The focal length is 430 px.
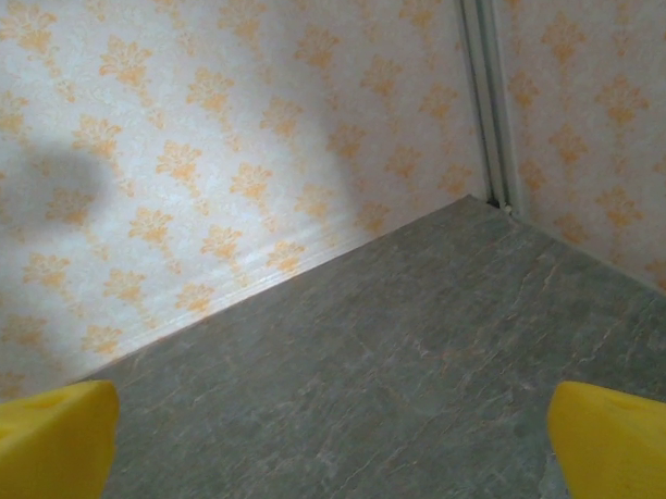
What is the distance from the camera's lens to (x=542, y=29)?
464mm

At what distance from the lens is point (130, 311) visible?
59.5 centimetres

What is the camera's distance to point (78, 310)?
0.57 m

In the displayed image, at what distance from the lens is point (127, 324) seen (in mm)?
601

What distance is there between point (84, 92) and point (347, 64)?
1.027ft

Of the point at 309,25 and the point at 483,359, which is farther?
the point at 309,25

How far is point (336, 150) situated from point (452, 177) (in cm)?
19.4

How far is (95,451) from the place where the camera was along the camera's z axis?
0.09m

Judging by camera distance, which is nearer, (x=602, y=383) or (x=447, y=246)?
(x=602, y=383)

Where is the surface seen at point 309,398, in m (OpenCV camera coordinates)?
(-0.024, 0.153, 0.439)

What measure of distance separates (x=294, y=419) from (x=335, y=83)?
40.6cm

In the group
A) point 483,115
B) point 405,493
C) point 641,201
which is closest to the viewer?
point 405,493

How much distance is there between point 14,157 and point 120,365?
29.9 cm

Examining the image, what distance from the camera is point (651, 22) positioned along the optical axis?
1.150 feet

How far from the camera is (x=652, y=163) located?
0.41m

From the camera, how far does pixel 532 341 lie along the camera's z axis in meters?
0.41

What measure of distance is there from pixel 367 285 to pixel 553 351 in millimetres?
240

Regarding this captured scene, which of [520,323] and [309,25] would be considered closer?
[520,323]

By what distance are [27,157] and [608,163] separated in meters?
0.66

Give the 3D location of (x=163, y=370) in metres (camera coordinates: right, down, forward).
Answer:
(-0.221, 0.158, 0.556)

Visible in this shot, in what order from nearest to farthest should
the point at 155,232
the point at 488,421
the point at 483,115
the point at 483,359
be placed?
the point at 488,421 → the point at 483,359 → the point at 155,232 → the point at 483,115

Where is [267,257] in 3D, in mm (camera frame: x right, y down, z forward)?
(-96, 11, 620)

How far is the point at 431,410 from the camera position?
1.254 ft
